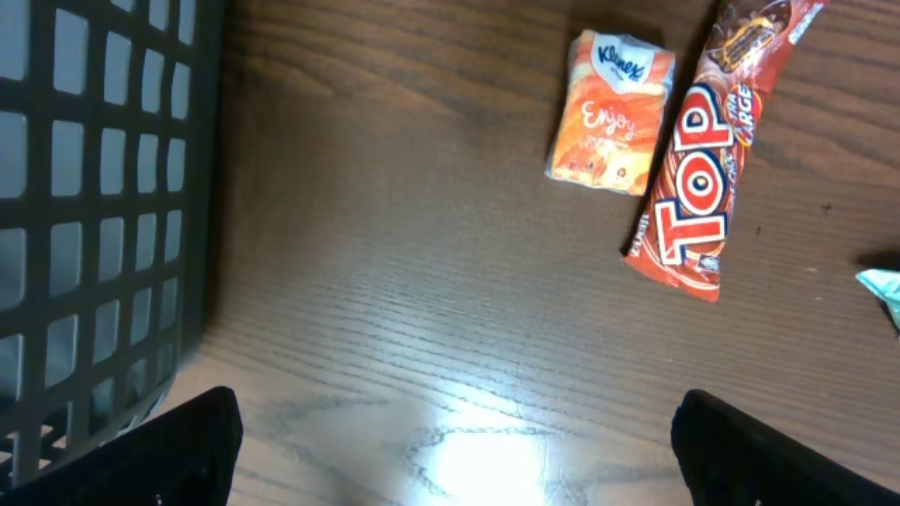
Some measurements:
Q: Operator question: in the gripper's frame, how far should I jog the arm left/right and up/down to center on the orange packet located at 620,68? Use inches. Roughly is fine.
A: right by 3 inches; up by 2 inches
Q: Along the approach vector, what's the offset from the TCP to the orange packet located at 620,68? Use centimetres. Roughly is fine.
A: 17 centimetres
